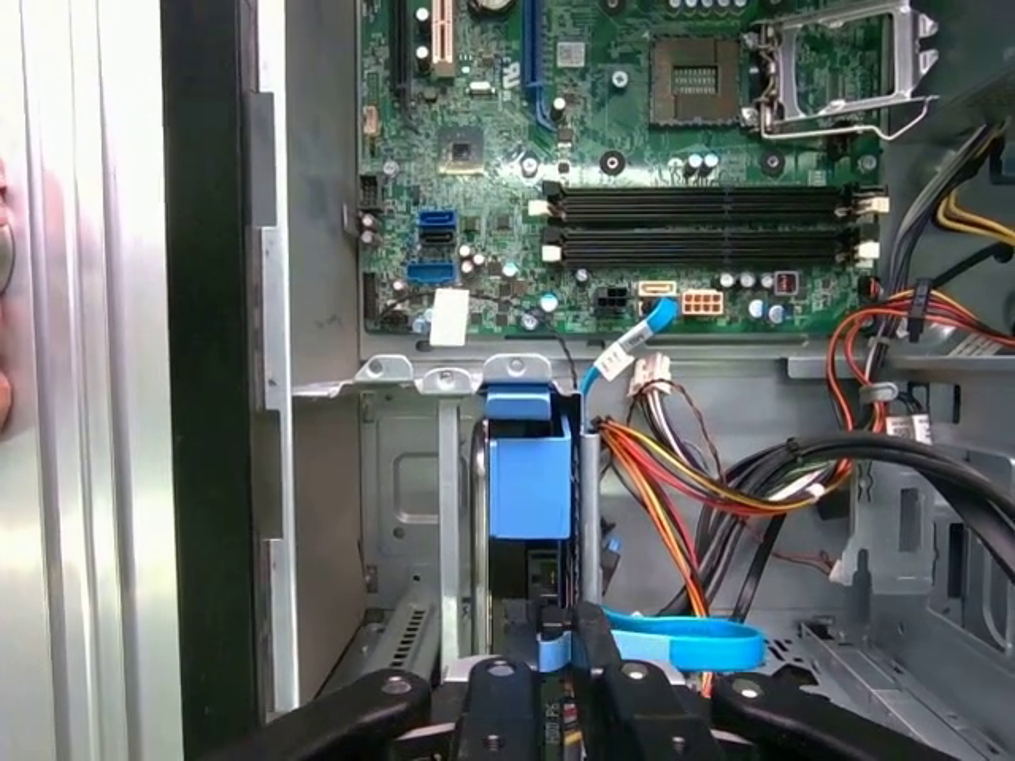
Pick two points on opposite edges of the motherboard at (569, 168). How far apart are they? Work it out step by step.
Real size ≈ 24.7 cm
Endpoints: (360, 168), (879, 168)
Apparent size = 879 - 360 = 519 px
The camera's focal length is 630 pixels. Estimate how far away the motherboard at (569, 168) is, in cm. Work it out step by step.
Distance = focal length * real size / apparent size = 630 * 24.7 / 519 = 30.0 cm
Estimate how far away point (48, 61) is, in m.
0.321
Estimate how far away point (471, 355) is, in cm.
30.8
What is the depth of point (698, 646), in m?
0.157
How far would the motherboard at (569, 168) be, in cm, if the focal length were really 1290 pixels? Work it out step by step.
Distance = focal length * real size / apparent size = 1290 * 24.7 / 519 = 61.4 cm
